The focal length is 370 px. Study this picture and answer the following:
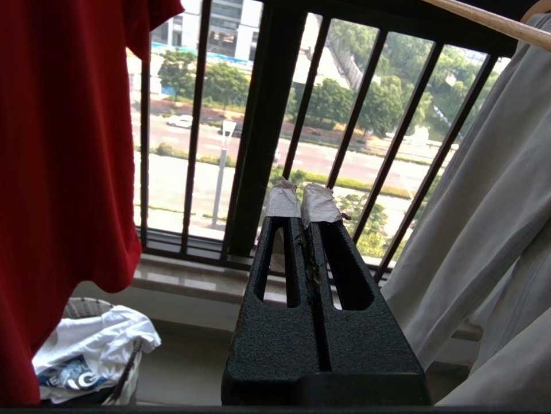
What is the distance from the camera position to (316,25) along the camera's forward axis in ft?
2.725

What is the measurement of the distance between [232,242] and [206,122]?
0.374 metres

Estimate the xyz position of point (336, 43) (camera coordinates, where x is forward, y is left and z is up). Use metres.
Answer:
(0.854, -0.141, 0.376)

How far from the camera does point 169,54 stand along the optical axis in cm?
88.4

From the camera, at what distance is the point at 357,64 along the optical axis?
2.893ft

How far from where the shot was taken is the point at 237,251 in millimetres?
1171

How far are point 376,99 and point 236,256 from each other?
617mm

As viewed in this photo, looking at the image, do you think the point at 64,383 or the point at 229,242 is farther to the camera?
the point at 229,242

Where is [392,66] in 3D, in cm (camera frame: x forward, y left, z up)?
(88.1, -28.0, 33.1)

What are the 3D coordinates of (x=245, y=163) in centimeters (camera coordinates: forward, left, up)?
(100.0, 7.8, 11.8)

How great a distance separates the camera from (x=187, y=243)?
1.178 m

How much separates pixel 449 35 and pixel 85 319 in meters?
1.066

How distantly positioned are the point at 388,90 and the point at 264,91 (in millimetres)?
305

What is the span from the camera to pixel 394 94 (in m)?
0.920

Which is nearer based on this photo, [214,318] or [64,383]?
[64,383]

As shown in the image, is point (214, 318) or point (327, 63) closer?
point (327, 63)

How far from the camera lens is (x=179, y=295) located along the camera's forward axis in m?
1.165

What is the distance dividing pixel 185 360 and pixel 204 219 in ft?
1.520

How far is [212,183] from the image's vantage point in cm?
109.5

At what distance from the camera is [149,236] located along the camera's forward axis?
1176 mm

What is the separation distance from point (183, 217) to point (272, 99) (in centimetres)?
47.7
